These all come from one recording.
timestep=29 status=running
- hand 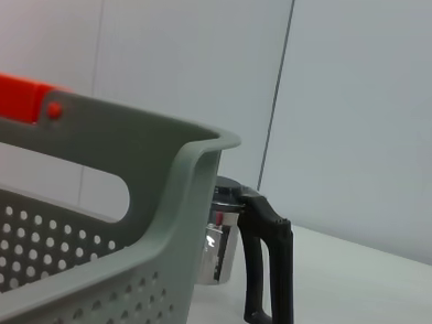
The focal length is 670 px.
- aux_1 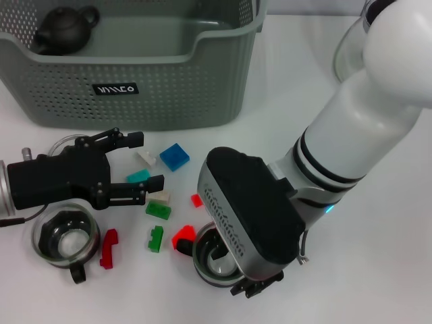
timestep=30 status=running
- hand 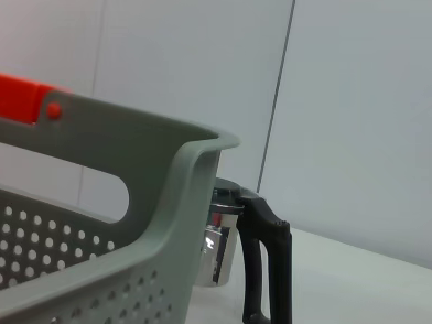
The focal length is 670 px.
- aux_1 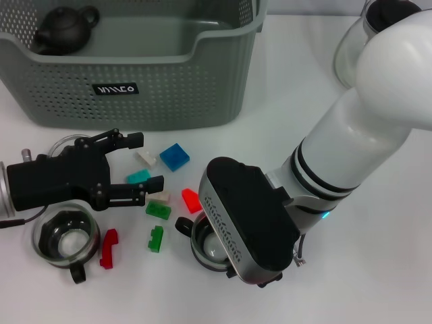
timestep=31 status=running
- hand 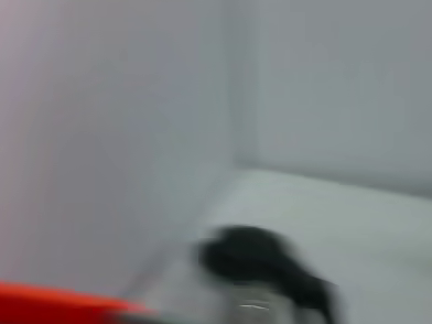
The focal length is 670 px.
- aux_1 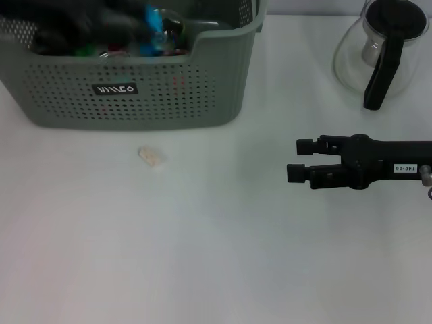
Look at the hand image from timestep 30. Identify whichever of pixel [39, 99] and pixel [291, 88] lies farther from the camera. pixel [291, 88]
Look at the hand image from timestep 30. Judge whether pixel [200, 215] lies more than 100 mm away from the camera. yep
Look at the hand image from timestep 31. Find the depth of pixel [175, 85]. approx. 769 mm
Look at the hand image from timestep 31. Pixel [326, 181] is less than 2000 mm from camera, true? yep
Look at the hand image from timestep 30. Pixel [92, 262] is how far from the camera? approx. 219 mm
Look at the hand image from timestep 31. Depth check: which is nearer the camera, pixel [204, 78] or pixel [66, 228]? pixel [66, 228]
